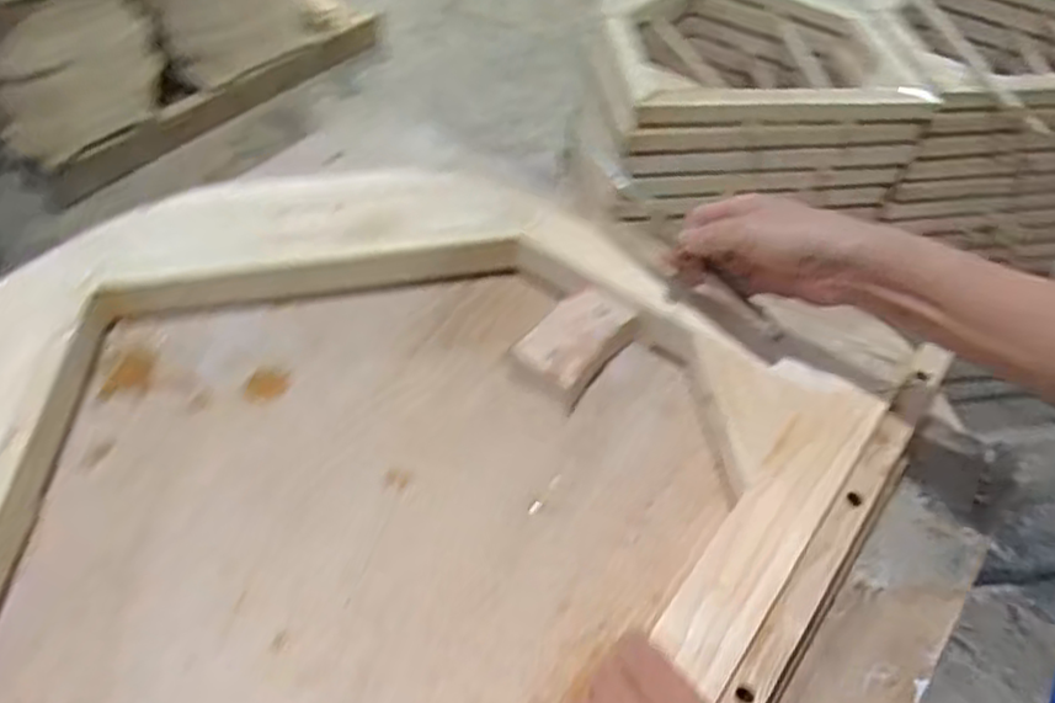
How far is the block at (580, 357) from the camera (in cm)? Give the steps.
Edge pixels: (611, 298), (536, 383)
True size ~ 7.7 cm
Size in pixels = sqrt((611 - 536)**2 + (383 - 298)**2) = 113 px
Focal length ~ 840 px
Depth = focal length * true size / size in pixels = 840 * 7.7 / 113 = 57.2 cm
